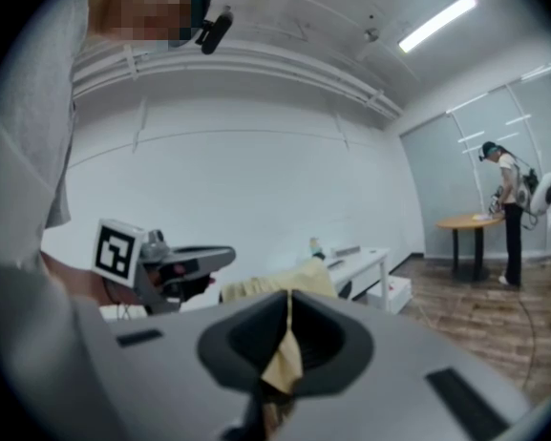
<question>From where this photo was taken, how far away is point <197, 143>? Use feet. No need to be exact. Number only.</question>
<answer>4</answer>
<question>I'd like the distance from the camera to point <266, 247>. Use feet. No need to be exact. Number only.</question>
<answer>4</answer>
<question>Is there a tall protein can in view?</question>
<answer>No.</answer>
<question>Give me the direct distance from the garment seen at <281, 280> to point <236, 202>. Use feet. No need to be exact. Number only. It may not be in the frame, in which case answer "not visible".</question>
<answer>3</answer>
